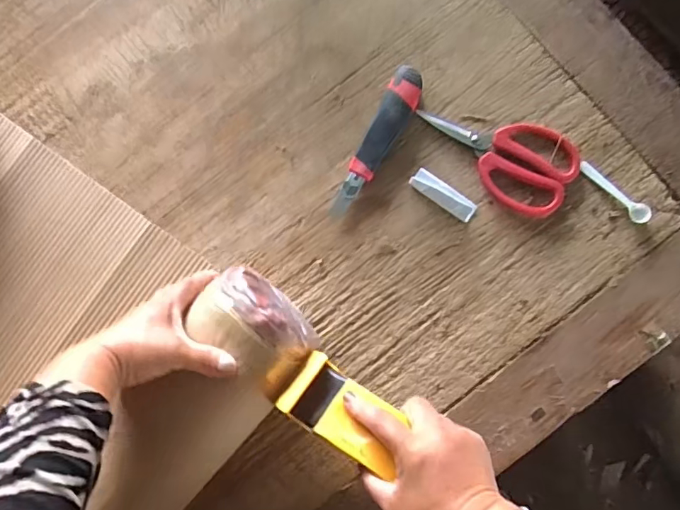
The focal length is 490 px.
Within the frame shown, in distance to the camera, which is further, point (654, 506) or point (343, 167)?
point (654, 506)

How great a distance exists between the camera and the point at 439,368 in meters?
0.552

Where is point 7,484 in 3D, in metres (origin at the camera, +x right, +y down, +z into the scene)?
(-0.195, 0.135, 0.289)

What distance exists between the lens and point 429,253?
1.838 feet

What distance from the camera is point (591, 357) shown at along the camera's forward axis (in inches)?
21.31

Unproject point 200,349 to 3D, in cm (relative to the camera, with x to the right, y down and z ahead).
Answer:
(-12.4, 8.4, 44.0)

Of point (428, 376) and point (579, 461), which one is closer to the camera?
point (428, 376)

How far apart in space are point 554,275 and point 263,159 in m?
0.358

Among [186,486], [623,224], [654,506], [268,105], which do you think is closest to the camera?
[186,486]

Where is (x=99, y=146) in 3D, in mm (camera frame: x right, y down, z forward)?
(-293, -132, 603)

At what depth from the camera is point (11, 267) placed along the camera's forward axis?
589mm

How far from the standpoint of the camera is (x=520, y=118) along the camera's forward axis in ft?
1.832

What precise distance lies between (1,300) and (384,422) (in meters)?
0.482

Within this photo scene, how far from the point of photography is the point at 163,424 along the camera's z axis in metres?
0.457

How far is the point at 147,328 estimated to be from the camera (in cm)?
43.1

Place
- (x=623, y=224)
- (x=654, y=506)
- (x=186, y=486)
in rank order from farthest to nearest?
(x=654, y=506) > (x=623, y=224) > (x=186, y=486)

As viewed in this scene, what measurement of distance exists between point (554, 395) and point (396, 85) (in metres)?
0.385

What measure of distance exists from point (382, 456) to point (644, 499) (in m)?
1.018

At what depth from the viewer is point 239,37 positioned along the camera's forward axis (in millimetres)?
603

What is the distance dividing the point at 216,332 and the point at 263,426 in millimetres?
167

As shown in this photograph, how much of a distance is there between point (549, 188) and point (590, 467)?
873mm

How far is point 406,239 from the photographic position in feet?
1.851

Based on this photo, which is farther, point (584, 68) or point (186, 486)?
point (584, 68)
